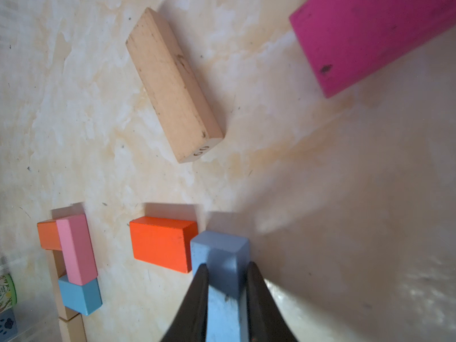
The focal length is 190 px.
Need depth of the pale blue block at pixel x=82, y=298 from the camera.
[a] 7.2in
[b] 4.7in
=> [a] 7.2in
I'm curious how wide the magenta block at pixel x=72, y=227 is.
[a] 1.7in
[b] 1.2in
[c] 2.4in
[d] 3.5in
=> [b] 1.2in
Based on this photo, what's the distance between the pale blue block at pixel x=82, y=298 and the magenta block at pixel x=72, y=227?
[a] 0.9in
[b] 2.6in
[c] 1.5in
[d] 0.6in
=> [b] 2.6in
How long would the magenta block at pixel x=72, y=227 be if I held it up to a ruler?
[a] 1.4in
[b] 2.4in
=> [b] 2.4in
